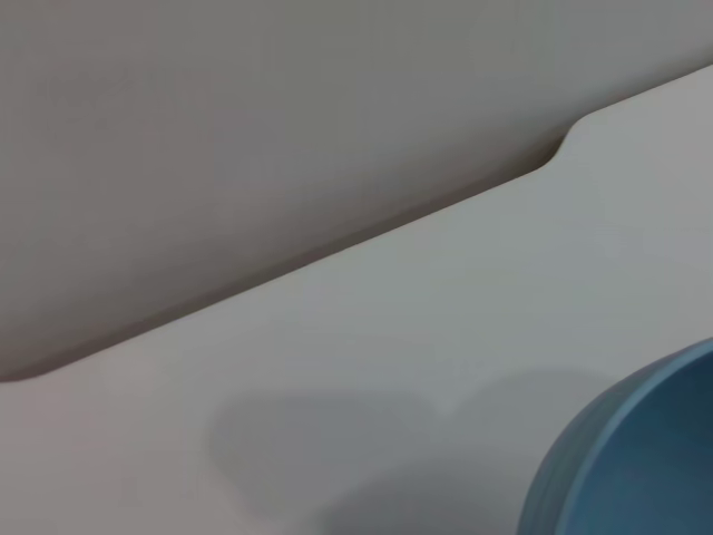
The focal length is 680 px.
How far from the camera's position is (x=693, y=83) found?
1.549 ft

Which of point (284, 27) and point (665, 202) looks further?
point (665, 202)

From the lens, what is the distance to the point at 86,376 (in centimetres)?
33.6

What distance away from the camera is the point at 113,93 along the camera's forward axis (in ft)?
0.904

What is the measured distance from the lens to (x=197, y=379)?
33.4cm

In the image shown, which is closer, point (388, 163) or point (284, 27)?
point (284, 27)

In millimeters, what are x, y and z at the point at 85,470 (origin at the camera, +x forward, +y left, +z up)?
(306, 118, -90)

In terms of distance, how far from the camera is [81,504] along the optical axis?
0.974 feet

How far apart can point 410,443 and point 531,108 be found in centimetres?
23.5

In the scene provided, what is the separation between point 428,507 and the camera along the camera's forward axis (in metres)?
0.296

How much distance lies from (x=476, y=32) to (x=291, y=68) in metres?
0.106

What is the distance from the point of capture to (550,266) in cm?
37.6

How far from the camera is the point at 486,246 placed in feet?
1.265

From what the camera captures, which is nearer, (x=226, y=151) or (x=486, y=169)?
(x=226, y=151)

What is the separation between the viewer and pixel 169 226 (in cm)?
35.4

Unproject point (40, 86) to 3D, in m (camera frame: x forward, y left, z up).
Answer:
(0.259, 0.116, 0.069)

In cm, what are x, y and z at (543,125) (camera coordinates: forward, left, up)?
(45.3, -12.9, 9.6)

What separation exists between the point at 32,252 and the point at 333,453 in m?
0.170

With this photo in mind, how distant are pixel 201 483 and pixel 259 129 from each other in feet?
0.547

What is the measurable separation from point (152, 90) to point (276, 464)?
171 millimetres

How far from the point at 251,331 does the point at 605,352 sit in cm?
18.0
